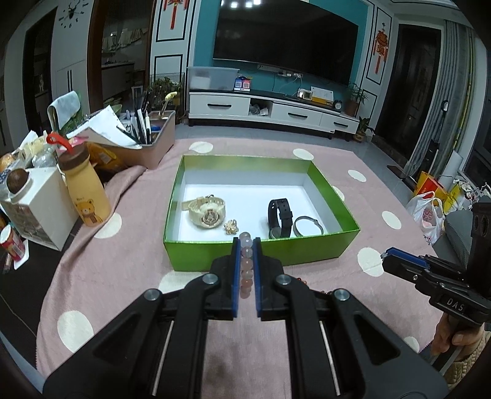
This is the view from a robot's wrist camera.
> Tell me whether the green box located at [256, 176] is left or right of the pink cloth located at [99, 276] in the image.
Right.
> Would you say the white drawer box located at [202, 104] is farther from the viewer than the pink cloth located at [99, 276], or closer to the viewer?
Farther.
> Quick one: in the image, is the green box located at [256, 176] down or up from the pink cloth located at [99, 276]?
Up.
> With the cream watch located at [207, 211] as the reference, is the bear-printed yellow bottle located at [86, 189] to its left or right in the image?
Left.
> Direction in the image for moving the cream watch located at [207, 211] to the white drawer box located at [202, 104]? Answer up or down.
Up.
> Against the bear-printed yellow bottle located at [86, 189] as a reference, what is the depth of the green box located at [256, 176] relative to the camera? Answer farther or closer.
Farther.
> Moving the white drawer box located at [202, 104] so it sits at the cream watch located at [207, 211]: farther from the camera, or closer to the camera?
Closer.
